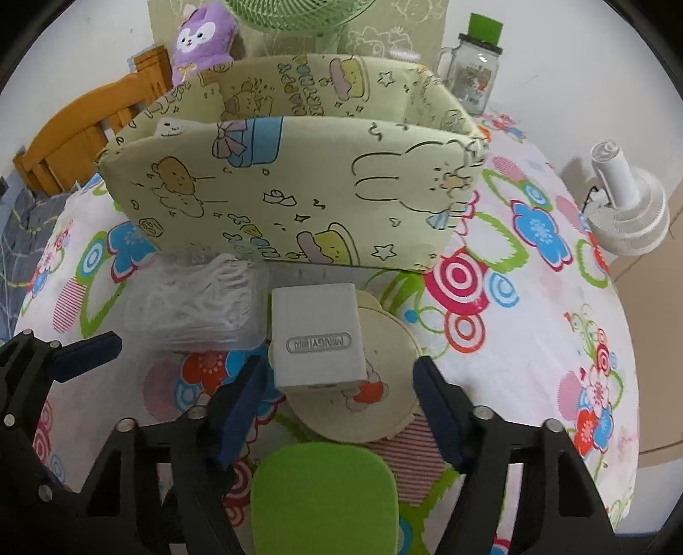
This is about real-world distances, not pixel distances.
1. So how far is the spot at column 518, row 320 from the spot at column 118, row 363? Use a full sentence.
A straight line from the spot at column 518, row 320 to the spot at column 118, row 363 would be 0.277m long.
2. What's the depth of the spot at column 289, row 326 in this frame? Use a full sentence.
As far as I can tell, the spot at column 289, row 326 is 0.110m from the camera.
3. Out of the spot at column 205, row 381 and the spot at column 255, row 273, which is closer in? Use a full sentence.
From the camera's viewpoint, the closer of the spot at column 205, row 381 and the spot at column 255, row 273 is the spot at column 205, row 381.
